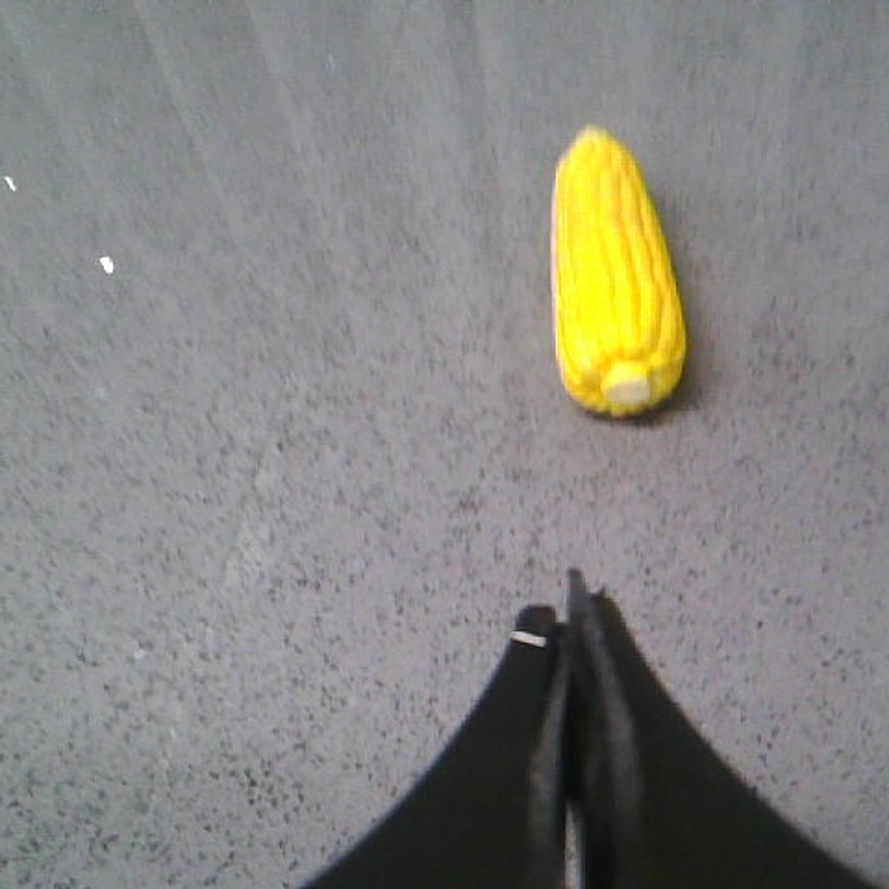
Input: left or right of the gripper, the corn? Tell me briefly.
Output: right
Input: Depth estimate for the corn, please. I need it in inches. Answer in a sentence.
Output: The depth is 13.6 in.
